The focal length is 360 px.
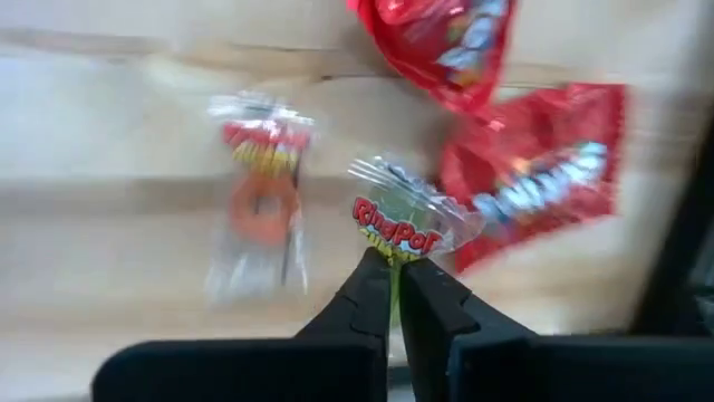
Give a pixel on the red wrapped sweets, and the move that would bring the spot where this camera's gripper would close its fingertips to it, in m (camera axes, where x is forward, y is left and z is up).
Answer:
(532, 199), offset (0.040, -0.059, 0.020)

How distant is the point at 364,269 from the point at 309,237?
54 mm

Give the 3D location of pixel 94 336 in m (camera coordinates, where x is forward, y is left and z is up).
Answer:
(0.133, 0.100, -0.050)

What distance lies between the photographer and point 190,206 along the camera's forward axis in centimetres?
12.4

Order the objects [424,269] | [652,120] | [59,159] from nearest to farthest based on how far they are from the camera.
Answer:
[424,269], [59,159], [652,120]

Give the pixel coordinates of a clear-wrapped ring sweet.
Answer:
[411, 222]

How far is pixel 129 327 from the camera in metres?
0.14

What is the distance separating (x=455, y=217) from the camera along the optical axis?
0.14 m

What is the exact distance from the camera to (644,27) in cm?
13.9

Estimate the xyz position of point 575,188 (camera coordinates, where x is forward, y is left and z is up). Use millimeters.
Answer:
(155, -90, 6)

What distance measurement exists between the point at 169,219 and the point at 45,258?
0.04 meters

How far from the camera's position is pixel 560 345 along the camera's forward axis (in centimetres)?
3.5

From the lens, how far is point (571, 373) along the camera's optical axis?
35 millimetres

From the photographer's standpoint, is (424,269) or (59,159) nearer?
(424,269)

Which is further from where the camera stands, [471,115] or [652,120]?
[652,120]

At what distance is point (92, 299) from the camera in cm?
12.8

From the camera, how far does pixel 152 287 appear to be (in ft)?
0.43

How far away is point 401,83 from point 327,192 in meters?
0.05

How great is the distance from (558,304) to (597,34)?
127 millimetres
